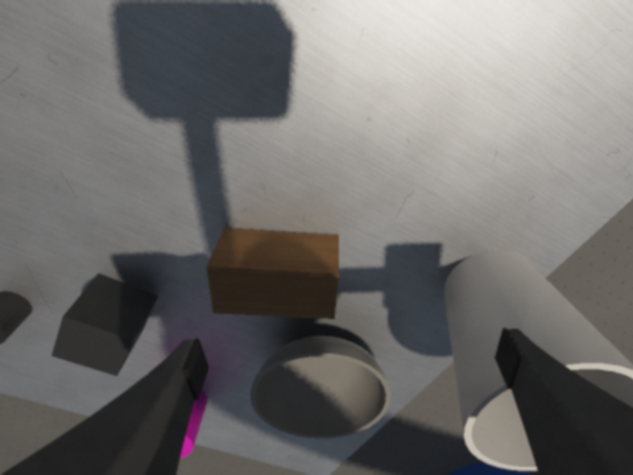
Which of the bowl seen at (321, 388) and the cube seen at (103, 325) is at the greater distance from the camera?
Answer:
bowl
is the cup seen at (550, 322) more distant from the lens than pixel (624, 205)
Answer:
no
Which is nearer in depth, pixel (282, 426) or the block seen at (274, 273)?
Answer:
block seen at (274, 273)
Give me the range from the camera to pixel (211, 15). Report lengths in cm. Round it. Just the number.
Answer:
16
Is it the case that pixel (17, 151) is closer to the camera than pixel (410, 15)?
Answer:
no
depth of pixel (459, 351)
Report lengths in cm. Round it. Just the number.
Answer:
18
